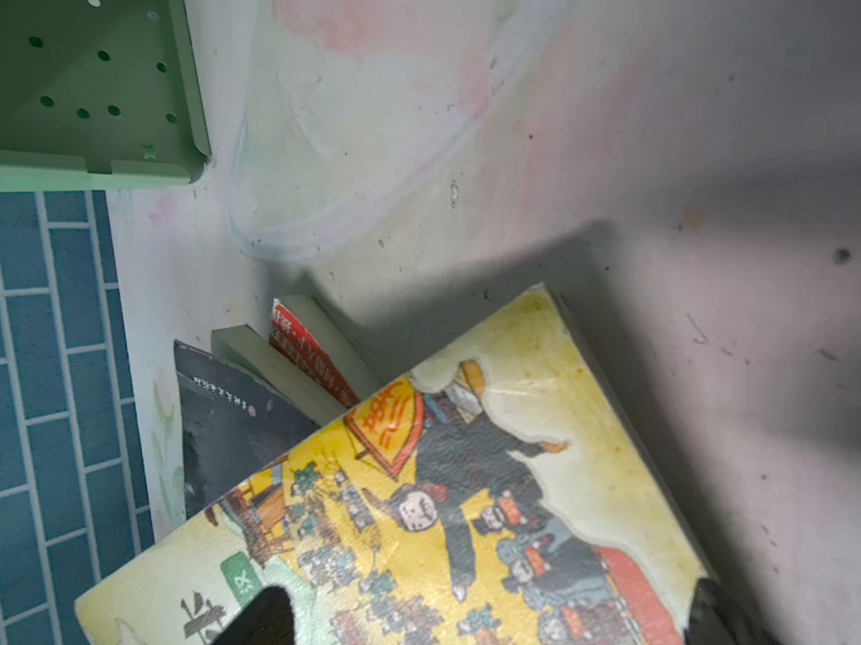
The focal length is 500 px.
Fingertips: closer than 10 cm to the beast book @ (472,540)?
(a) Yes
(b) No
(a) Yes

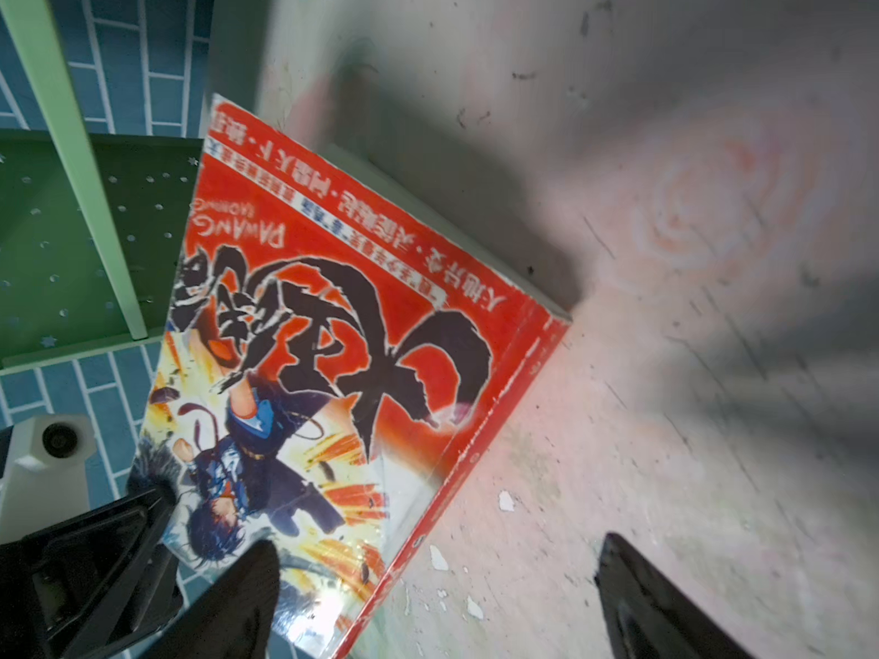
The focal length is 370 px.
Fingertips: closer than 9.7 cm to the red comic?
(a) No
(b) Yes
(b) Yes

